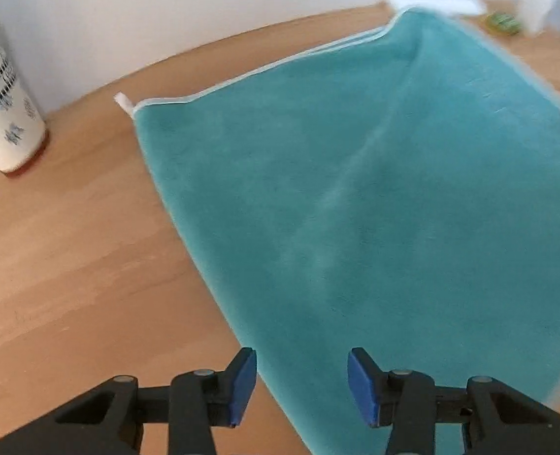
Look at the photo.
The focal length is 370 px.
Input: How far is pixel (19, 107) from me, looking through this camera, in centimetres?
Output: Close to 23.9 cm.
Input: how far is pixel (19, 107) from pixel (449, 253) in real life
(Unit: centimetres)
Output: It's about 33.9 cm.
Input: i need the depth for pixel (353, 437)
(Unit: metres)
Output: Looks like 0.156 m.
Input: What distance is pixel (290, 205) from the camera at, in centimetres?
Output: 22.4 cm, roughly.
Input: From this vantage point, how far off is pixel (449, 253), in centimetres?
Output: Around 19.6 cm.
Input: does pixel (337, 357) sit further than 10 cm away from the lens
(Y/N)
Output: Y.
